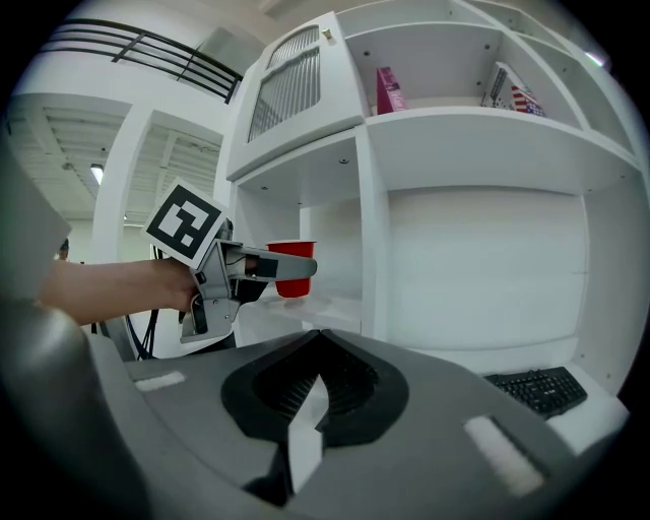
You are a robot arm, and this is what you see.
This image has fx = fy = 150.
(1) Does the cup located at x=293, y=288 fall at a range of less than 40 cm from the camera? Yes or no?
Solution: Yes.
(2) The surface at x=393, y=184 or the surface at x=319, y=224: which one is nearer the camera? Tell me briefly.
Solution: The surface at x=393, y=184, it seems.
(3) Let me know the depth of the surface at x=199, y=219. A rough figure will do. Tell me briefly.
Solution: About 11 cm from the camera.
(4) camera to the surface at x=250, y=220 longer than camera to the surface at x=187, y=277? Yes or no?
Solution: Yes.
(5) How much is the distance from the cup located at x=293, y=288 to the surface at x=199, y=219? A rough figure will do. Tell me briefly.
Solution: Roughly 13 cm in a straight line.
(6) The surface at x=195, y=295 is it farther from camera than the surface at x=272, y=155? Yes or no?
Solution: No.
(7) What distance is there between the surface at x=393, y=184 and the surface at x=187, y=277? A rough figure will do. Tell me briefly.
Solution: Roughly 42 cm in a straight line.
